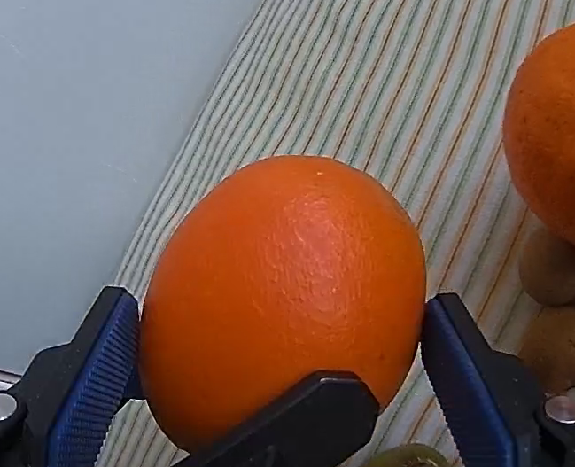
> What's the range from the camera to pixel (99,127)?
roughly 0.29 meters
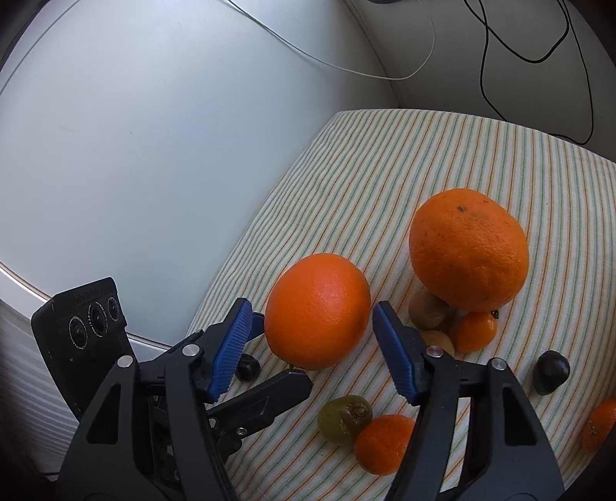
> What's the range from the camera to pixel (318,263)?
roughly 0.14 meters
